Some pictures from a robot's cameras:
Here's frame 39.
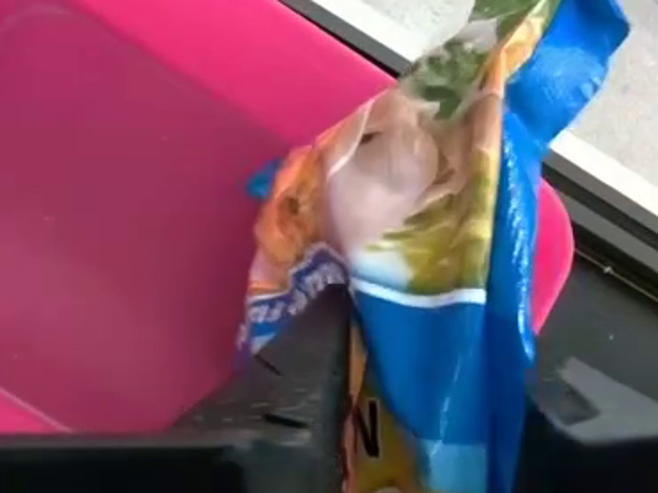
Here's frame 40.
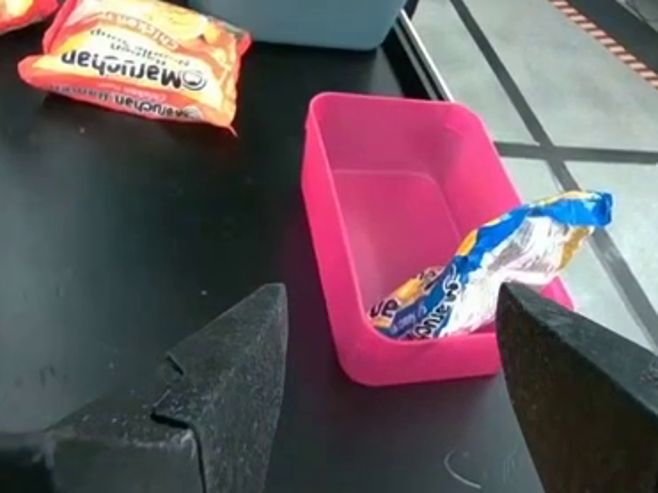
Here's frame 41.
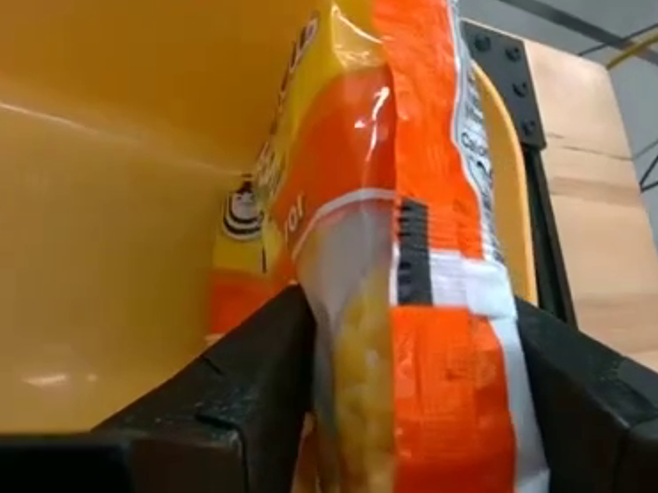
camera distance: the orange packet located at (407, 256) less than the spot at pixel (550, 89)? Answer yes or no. Yes
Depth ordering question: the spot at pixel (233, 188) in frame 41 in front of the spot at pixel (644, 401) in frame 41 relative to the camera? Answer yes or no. No
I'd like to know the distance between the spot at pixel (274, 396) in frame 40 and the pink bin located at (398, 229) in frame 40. ~12.7 in
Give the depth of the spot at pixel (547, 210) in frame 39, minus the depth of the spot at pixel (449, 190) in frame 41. 1.9 in
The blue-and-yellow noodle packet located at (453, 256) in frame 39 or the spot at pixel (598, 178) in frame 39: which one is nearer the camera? The blue-and-yellow noodle packet located at (453, 256) in frame 39
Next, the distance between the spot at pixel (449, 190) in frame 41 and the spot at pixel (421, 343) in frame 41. ~0.9 in
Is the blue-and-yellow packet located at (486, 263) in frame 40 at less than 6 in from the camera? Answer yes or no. No
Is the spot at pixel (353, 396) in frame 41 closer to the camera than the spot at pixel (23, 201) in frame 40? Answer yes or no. Yes
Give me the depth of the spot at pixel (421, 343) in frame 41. ~3.1 in
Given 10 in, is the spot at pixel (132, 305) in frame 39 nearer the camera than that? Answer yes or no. Yes
